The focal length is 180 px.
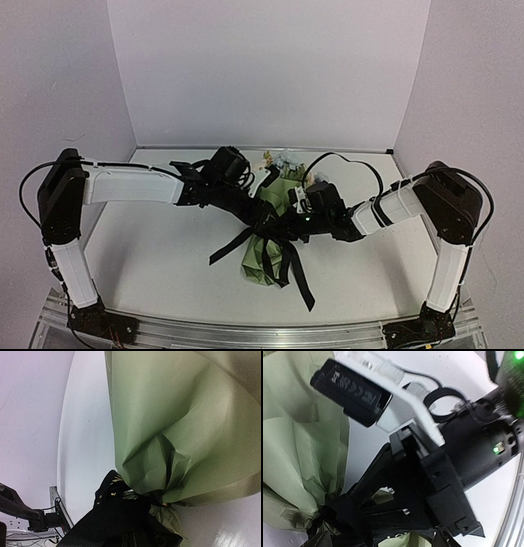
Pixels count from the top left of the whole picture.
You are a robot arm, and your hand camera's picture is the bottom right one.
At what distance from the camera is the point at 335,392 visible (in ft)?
0.35

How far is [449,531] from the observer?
10.6cm

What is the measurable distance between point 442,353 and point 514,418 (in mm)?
342

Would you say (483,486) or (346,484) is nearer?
(346,484)

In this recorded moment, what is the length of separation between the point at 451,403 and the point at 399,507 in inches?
10.45

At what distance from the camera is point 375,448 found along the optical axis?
0.25 m

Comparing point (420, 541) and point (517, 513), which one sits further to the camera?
point (517, 513)

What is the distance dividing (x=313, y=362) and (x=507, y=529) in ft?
1.40

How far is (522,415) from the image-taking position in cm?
8.8

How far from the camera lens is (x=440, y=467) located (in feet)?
0.31

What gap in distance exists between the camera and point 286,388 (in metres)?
0.18

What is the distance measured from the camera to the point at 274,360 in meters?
0.17

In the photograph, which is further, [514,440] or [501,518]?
[501,518]

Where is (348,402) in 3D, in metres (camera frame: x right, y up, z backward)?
(-0.028, 0.029, -0.110)

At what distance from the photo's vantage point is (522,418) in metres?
0.09

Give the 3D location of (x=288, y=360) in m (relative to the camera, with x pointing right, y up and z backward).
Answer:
(-0.127, 0.108, -0.181)

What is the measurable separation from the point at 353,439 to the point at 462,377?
28.8cm
